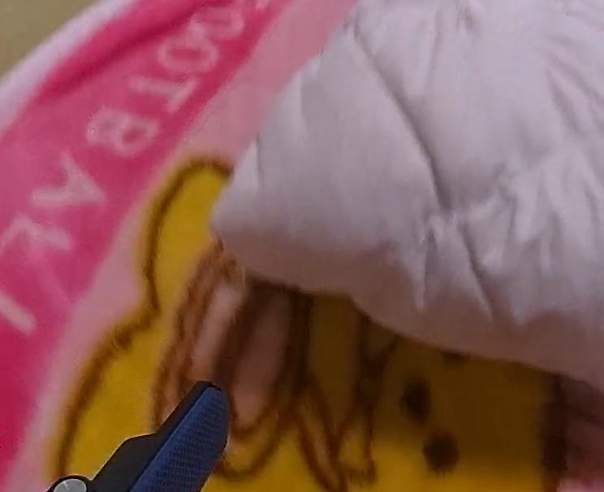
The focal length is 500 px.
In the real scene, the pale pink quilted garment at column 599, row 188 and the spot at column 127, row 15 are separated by 32.0 cm, point to point.
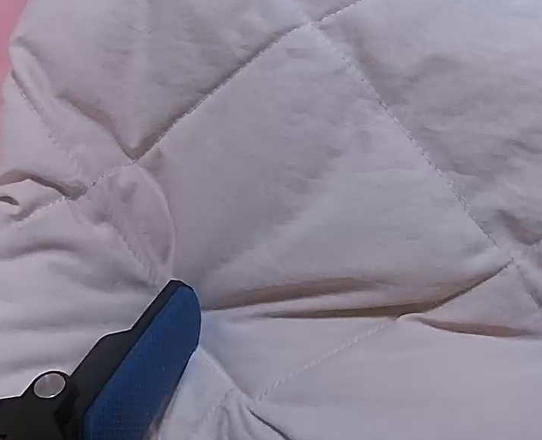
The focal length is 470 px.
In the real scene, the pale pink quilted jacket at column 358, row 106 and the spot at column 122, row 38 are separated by 6.5 cm, point to point.
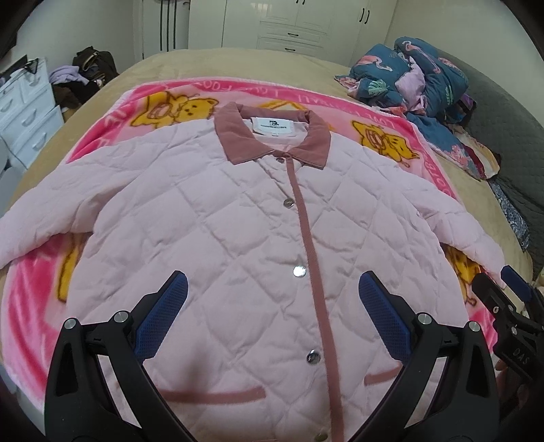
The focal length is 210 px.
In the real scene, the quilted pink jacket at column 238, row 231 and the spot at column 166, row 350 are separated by 15.7 cm, point to point.
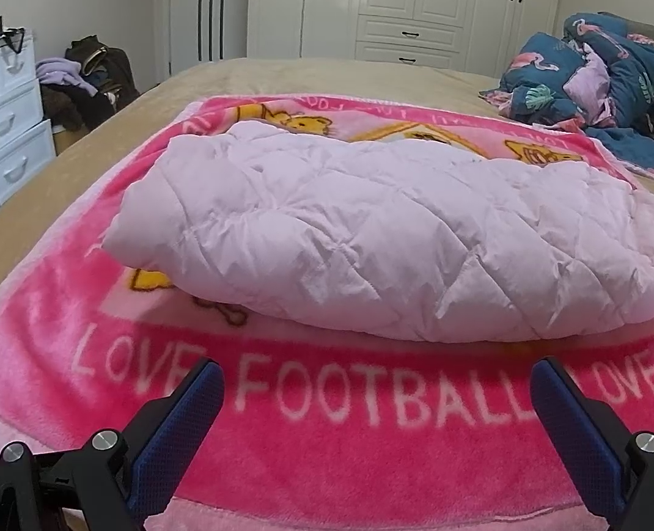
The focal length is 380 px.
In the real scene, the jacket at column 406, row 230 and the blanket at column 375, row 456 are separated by 15.4 cm, point to point.
